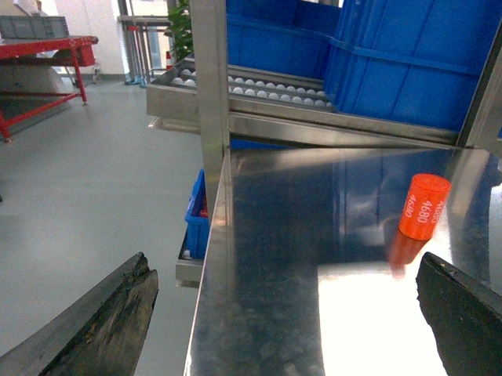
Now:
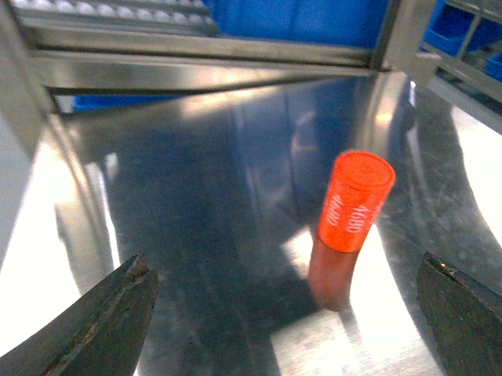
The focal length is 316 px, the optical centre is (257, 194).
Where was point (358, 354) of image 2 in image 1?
hidden
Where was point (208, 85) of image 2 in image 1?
[327, 142]
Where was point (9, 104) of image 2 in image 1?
[209, 139]
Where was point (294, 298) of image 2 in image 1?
[378, 254]
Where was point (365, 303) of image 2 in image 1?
hidden
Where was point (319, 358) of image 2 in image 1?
[391, 280]
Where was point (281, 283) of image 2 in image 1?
[370, 246]
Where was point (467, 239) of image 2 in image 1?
out of view
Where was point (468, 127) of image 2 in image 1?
out of view
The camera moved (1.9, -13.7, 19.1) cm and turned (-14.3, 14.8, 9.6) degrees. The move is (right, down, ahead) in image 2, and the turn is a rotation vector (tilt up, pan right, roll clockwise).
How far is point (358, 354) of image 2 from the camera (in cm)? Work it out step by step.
Match in image 1: hidden, so can't triangulate
Depth by eye: about 23.3 cm
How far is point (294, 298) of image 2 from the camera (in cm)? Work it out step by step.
Match in image 1: (378, 254)
Lens distortion: small
With the camera's turn undone = (378, 254) rotated by (14.3, -14.8, -9.6) degrees = (292, 160)
Shift in y = 160 - 298 = -138 px
Pixels from centre = 160 - 194 = -34 px
Depth = (focal length * move down - pixels from centre * move ahead) / shift = (316 * (-13.7) - (-34) * 19.1) / (-138) = (-4329.2 - (-649.4)) / (-138) = -3679.8 / (-138) = 26.7 cm
